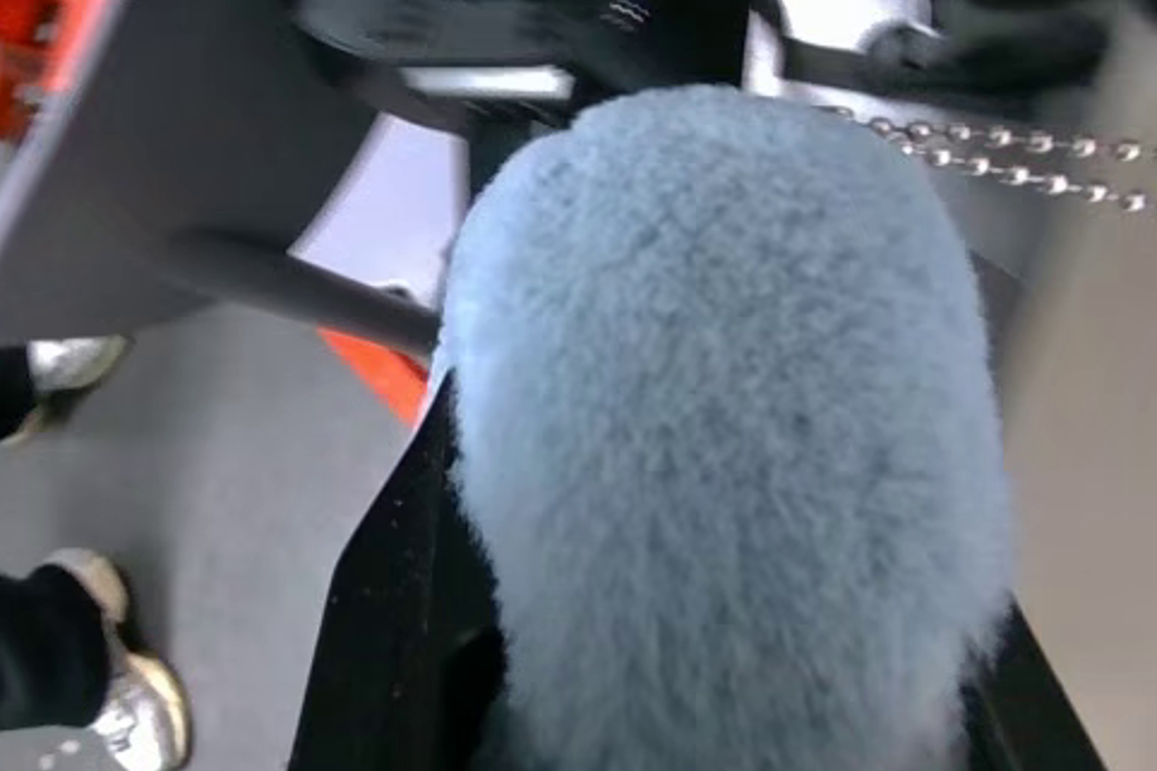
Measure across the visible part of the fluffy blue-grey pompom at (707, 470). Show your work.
Actual size ~ 3.6 cm
Edge pixels: (452, 470), (1004, 470)
Size in pixels = 1004 - 452 = 552 px
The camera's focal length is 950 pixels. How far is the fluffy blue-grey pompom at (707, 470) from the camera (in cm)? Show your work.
Distance from the camera = focal length * actual size / size in pixels = 950 * 3.6 / 552 = 6.2 cm
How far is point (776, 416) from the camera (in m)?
0.059
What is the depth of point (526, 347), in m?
0.063
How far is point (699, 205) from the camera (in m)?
0.064
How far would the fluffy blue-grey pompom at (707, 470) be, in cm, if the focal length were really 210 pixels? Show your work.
Distance from the camera = focal length * actual size / size in pixels = 210 * 3.6 / 552 = 1.4 cm
